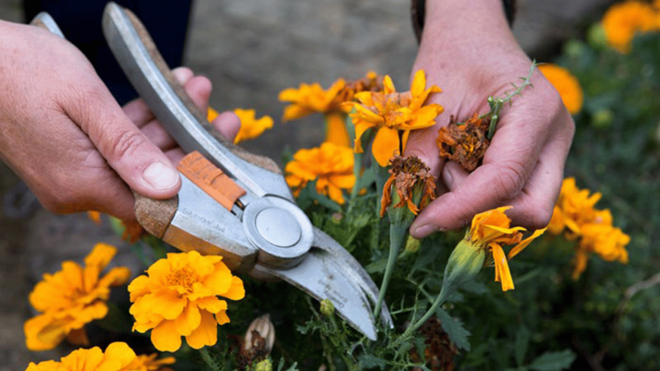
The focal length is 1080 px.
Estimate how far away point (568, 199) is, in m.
0.650
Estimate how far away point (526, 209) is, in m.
0.544
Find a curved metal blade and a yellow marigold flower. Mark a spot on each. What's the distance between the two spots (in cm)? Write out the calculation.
Curved metal blade: pixel (329, 287), depth ≈ 53.9 cm
Yellow marigold flower: pixel (183, 299), depth ≈ 50.5 cm
Difference across the image ≈ 6.8 cm
Depth difference = 53.9 − 50.5 = 3.4 cm
Distance = √(difference across the image² + depth difference²) = √(6.8² + 3.4²) = 7.6 cm
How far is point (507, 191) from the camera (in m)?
0.534
